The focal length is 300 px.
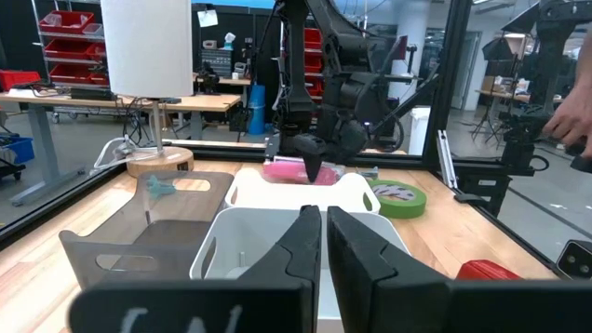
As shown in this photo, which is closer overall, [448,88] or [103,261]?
[103,261]

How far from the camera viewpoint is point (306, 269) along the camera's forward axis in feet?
0.204

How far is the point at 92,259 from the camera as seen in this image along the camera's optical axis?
27.3cm

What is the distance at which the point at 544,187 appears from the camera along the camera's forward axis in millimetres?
3030

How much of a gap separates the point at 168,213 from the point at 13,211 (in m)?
2.483

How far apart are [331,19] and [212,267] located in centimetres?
46.5

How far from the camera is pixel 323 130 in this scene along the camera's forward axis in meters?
0.565

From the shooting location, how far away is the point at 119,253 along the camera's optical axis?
0.268 m

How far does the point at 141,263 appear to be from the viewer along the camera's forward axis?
28.6cm

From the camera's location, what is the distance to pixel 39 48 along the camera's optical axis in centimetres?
438.3

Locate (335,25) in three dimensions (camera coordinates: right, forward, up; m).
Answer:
(0.071, 0.539, 0.252)

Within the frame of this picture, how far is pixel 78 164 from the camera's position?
9.734 feet

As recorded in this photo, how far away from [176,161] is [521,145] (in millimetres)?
852

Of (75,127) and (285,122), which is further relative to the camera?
(75,127)

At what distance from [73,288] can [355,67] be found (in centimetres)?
50.7

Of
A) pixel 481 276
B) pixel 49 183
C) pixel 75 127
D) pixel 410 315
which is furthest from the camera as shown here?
pixel 75 127

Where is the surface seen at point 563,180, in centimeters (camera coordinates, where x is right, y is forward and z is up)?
(292.7, 324.2, -15.8)

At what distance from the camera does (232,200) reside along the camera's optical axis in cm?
39.8

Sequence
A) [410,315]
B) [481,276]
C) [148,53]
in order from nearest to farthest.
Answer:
[410,315], [481,276], [148,53]

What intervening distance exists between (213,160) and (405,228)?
19.13 inches

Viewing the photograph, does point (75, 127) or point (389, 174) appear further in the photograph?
point (75, 127)

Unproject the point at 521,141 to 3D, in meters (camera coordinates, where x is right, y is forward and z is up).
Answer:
(0.582, 0.767, 0.063)

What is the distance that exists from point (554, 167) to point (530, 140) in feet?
12.762
